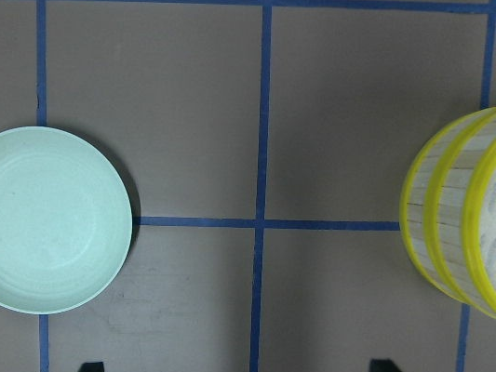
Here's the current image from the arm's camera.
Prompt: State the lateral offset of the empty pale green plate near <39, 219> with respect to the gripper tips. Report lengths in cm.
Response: Left: 19.3 centimetres

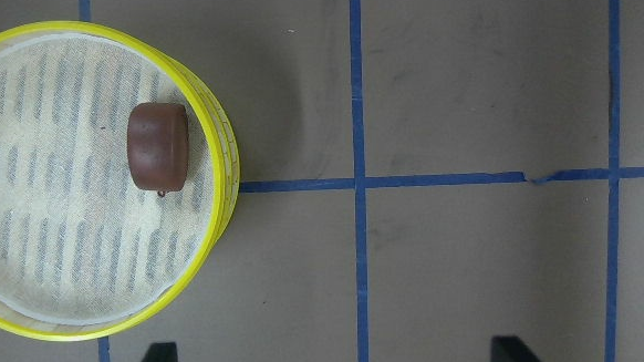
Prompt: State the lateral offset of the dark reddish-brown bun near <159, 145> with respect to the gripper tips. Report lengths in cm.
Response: Left: 10.2 centimetres

